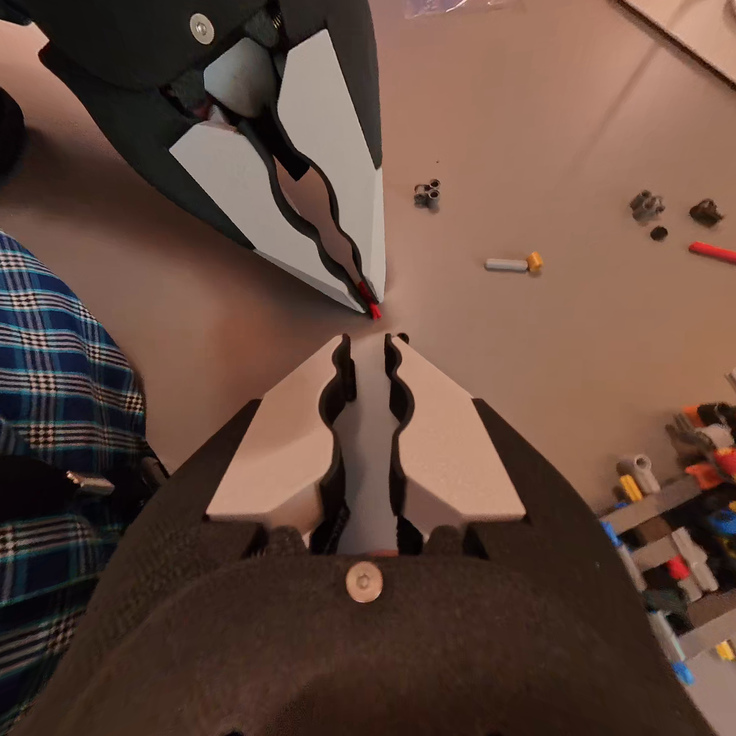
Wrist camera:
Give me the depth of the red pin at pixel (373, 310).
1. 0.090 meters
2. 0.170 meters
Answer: 2.
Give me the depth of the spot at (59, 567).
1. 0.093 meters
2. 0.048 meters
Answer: 1.
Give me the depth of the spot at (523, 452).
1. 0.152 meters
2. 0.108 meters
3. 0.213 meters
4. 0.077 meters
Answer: 4.
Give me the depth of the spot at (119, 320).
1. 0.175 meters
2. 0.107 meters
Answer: 1.
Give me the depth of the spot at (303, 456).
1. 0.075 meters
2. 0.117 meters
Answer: 1.
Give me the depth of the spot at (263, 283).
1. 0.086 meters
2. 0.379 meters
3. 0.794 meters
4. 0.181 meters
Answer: 4.
